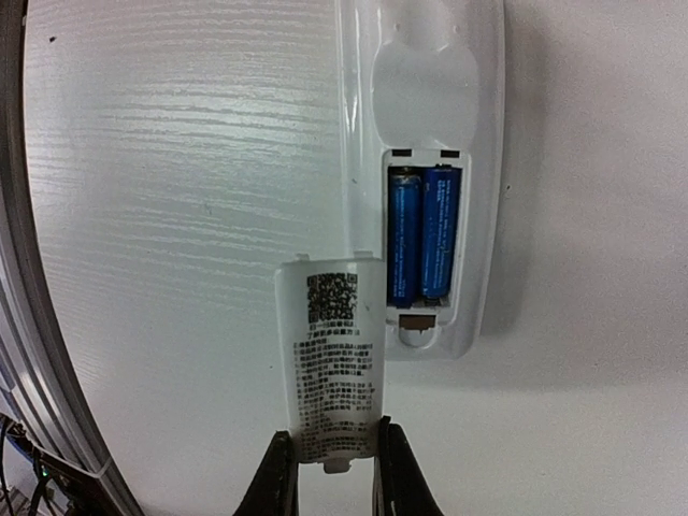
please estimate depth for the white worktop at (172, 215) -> It's 0.140 m away.
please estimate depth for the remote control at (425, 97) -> It's 0.091 m away.
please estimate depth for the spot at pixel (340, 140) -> It's 0.120 m away.
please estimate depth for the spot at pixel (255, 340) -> It's 0.160 m away.
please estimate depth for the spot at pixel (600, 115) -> It's 0.102 m away.
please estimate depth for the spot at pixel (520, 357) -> It's 0.147 m away.
